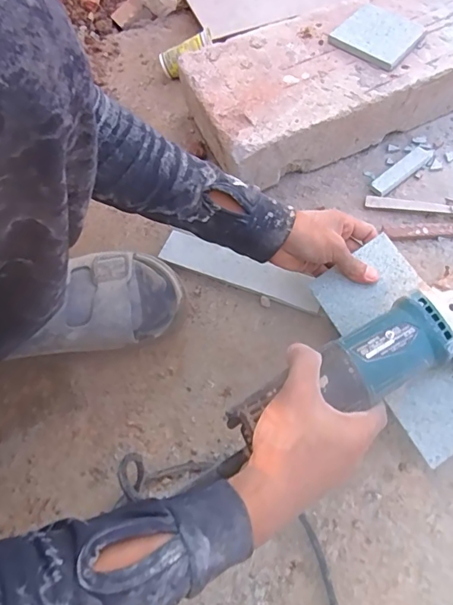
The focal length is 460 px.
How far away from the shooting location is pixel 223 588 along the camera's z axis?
450 millimetres

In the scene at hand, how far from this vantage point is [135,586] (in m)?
0.28

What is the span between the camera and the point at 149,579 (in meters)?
0.28

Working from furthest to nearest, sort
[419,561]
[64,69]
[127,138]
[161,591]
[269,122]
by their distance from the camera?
1. [269,122]
2. [419,561]
3. [127,138]
4. [161,591]
5. [64,69]

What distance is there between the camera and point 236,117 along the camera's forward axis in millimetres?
524

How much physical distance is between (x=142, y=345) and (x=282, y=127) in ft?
0.96

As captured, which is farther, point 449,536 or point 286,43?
point 286,43

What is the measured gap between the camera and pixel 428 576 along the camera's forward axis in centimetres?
42.8

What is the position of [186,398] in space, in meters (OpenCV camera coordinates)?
(-0.037, 0.089, 0.511)

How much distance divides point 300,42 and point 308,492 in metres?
0.54

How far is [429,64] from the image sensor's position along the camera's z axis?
0.52m

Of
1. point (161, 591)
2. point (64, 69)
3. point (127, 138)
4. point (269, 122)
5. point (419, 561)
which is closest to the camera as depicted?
point (64, 69)

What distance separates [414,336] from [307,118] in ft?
0.95

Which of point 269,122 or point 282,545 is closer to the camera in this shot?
point 282,545

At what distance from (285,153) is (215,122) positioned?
0.09 metres

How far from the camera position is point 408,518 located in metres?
0.45

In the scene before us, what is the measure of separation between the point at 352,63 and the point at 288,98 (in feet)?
0.35

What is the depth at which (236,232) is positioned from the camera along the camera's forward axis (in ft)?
1.40

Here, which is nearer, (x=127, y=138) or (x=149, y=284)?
(x=127, y=138)

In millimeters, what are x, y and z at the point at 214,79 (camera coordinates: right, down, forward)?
(-17, -288, 545)

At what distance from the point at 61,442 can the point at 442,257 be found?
463mm

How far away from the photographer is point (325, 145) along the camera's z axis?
1.809ft

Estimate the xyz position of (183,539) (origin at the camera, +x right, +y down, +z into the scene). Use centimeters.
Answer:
(-2.0, 12.4, 29.0)
